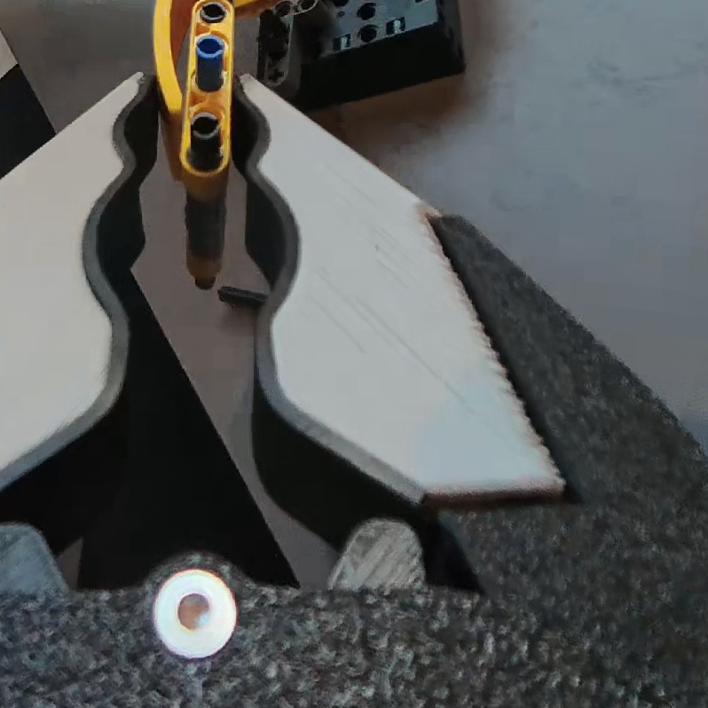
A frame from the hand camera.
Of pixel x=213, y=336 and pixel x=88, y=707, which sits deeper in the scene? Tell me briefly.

Pixel x=213, y=336 sits farther back.

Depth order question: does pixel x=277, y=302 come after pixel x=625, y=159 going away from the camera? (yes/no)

no

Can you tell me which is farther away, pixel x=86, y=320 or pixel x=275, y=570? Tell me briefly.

That's pixel x=275, y=570.

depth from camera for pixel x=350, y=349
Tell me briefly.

The depth is 3.2 in.

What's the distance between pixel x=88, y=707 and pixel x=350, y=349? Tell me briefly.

1.6 in

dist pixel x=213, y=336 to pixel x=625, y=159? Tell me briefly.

Looks like 4.7 in.

